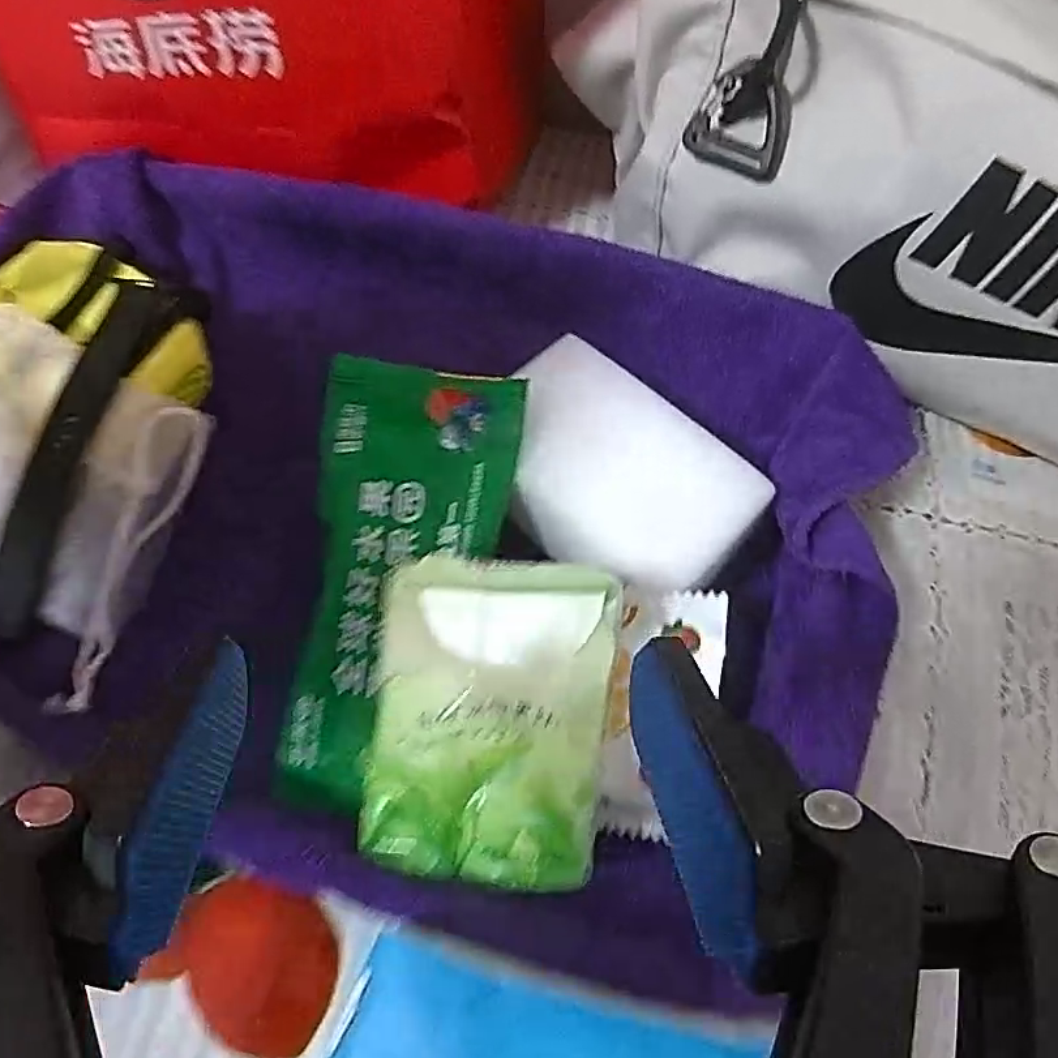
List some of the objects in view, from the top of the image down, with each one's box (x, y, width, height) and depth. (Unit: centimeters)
1. white sponge: [514, 335, 261, 256], 20.9 cm
2. dark green snack packet: [275, 355, 251, 459], 21.8 cm
3. light green snack packet: [359, 557, 262, 335], 16.7 cm
4. small white packet: [597, 584, 131, 257], 18.5 cm

